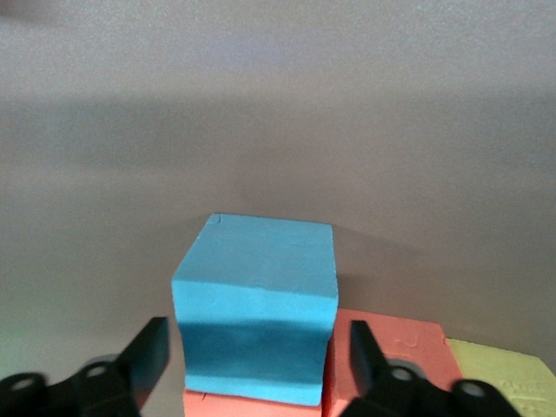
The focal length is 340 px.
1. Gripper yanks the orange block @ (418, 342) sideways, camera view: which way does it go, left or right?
Left.
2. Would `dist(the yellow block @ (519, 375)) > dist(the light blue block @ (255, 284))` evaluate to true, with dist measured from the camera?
Yes.
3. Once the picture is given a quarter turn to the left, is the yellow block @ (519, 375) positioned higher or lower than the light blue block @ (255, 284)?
Higher.
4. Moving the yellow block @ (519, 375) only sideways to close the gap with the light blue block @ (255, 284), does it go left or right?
Left.
